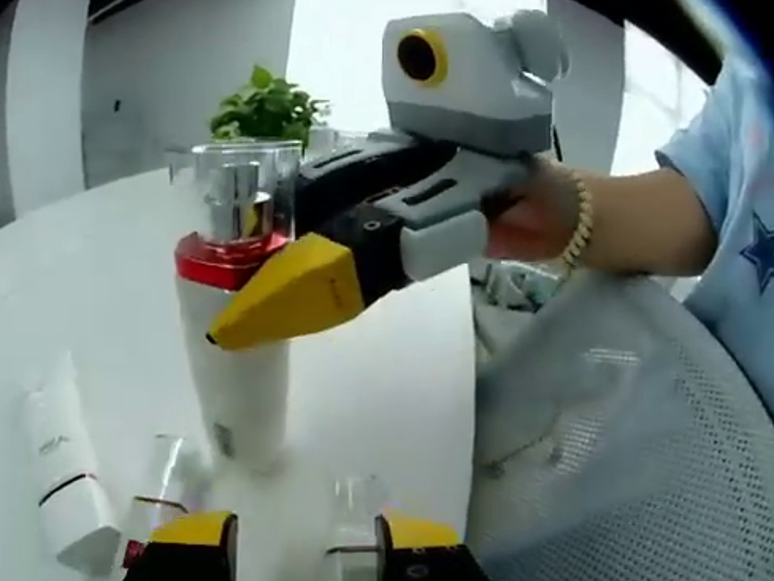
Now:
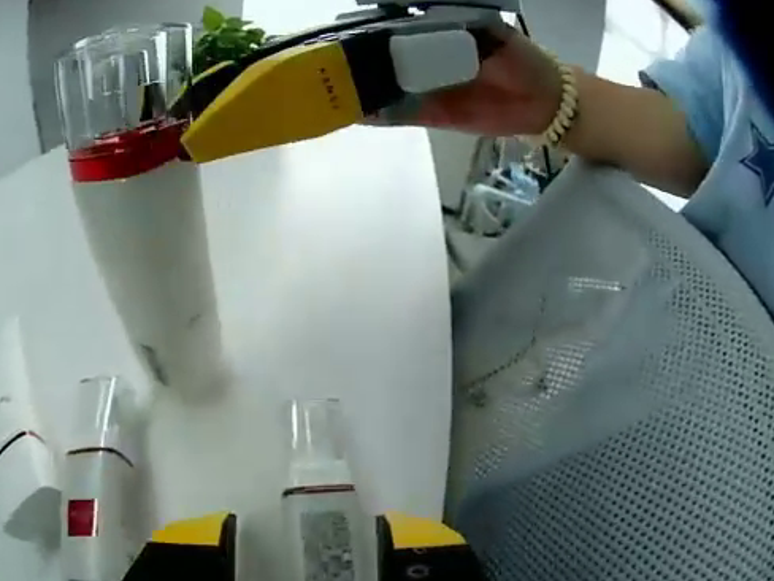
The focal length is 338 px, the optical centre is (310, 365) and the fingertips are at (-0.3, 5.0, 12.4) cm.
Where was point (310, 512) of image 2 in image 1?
[351, 568]
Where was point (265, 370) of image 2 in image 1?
[321, 450]
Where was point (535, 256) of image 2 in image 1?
[554, 347]
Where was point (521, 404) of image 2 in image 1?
[536, 478]
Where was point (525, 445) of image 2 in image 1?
[537, 514]
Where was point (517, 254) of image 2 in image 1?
[539, 345]
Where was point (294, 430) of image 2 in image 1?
[338, 500]
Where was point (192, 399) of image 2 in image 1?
[257, 476]
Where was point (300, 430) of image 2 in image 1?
[343, 500]
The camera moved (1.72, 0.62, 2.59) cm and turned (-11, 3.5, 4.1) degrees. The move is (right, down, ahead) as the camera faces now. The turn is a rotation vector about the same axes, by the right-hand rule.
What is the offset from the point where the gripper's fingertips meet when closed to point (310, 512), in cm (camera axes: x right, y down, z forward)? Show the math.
Same point in image 1: (351, 568)
Lens distortion: too large to triangulate
Estimated depth: about 10.8 cm
Right of the camera: about 0.0 cm
Down from the camera: about 5.0 cm
Offset = (right, down, depth) - fingertips = (0.0, 5.0, 10.8) - (-0.3, 5.0, 12.4) = (0.3, 0.0, -1.6) cm
Between the fingers? yes
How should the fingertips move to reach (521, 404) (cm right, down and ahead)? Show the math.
Same point in image 1: (536, 478)
Lens distortion: too large to triangulate
Estimated depth: about 16.1 cm
Right of the camera: about 11.7 cm
Down from the camera: about 2.1 cm
Offset = (right, down, depth) - fingertips = (11.7, 2.1, 16.1) - (-0.3, 5.0, 12.4) = (12.0, -2.9, 3.7) cm
Between the fingers? no
